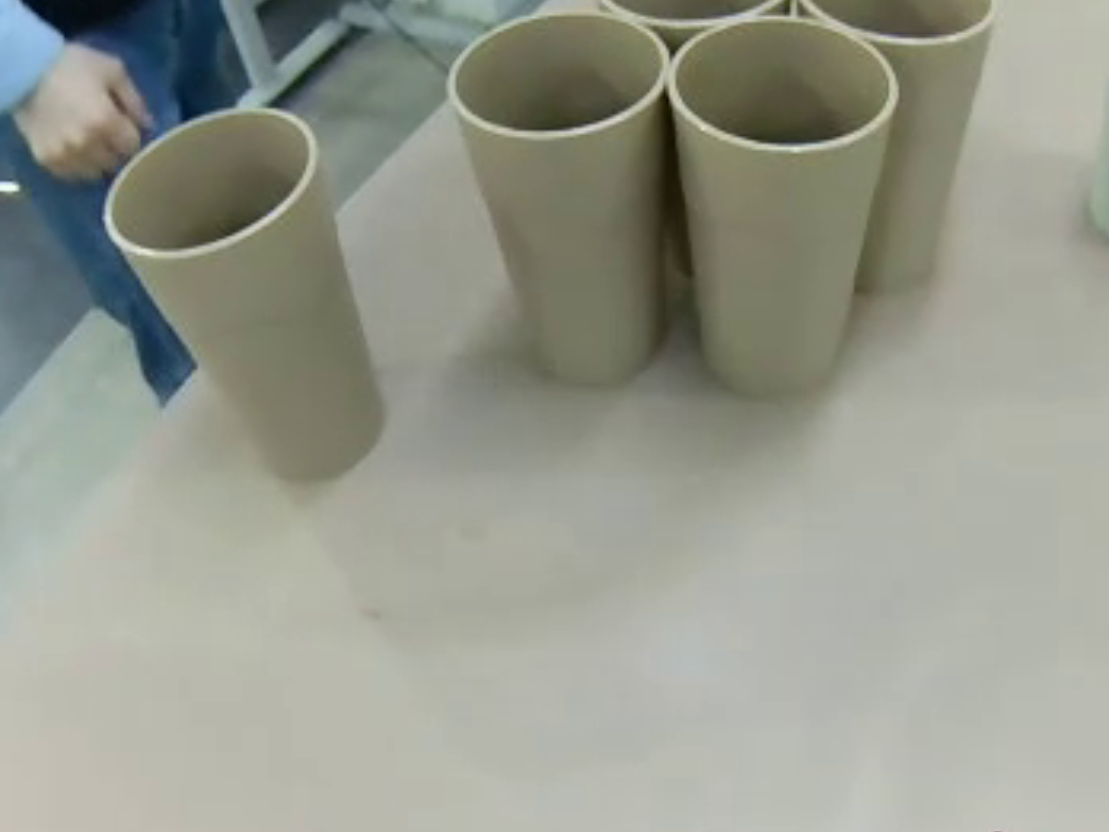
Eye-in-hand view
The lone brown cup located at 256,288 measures 7 cm across.
